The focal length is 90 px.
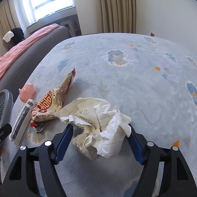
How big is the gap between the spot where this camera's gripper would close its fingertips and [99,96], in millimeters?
51

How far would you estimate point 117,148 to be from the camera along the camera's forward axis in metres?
0.073

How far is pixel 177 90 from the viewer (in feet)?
0.464

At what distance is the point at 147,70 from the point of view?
0.596ft

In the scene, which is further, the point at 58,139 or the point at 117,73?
the point at 117,73

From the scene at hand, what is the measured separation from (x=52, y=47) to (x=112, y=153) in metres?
0.809

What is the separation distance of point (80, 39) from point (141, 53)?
0.264 m

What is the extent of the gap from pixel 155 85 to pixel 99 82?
0.109m

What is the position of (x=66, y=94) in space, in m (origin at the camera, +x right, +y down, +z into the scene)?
(-0.054, -0.007, 0.150)

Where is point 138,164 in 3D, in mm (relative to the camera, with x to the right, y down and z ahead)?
(50, 83, 87)

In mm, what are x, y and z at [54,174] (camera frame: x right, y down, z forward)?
(-28, 48, 39)

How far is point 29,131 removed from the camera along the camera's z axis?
12.8cm

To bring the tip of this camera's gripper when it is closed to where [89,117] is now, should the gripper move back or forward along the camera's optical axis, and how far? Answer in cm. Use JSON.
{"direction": "back", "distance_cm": 3.0}

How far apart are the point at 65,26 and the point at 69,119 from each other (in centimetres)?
215.9

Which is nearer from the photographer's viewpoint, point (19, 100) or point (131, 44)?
point (19, 100)

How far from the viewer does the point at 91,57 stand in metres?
0.233

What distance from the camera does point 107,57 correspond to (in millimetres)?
222

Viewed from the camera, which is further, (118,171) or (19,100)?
(19,100)

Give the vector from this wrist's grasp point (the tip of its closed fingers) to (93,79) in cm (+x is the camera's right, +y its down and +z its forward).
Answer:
(-1.3, -7.8, 5.3)

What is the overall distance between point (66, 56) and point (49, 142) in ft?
0.858

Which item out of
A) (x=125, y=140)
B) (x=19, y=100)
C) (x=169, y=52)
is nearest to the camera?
(x=125, y=140)

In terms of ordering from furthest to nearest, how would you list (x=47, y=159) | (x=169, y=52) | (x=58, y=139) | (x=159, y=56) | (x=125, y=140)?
(x=169, y=52) → (x=159, y=56) → (x=125, y=140) → (x=58, y=139) → (x=47, y=159)

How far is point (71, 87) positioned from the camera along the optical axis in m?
0.174

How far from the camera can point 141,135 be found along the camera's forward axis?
8.4 cm

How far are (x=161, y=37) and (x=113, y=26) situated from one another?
3.322 ft

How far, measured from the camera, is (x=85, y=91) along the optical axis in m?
0.164

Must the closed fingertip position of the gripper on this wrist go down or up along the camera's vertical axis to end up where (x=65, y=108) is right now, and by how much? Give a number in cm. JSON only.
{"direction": "up", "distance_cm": 2.7}
